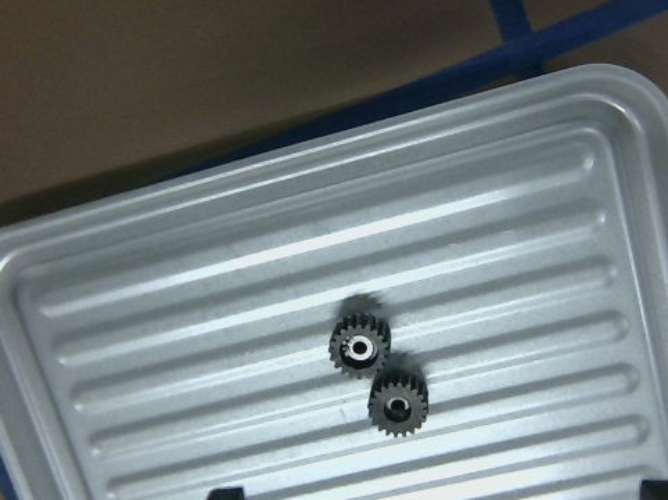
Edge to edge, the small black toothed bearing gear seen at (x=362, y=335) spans 2.0 cm.
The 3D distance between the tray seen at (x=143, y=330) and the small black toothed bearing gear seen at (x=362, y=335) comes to 8.2 cm.
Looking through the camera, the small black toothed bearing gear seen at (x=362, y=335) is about 22.0 cm away.
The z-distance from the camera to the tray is 23.4 cm.
